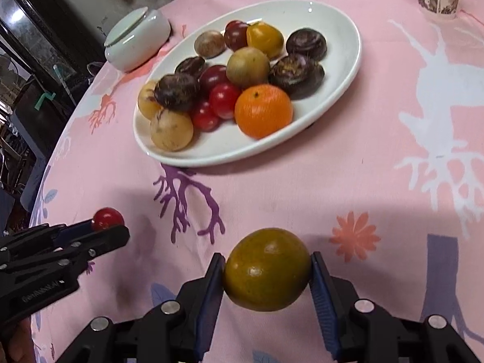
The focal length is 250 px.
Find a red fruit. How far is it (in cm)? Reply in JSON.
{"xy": [108, 218], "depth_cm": 17.3}
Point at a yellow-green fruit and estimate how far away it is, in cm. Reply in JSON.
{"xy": [268, 268], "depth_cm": 9.9}
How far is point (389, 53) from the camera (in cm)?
20.1
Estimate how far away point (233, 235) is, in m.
0.189
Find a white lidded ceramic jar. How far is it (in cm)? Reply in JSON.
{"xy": [137, 39], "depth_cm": 32.8}
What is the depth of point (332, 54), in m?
0.213
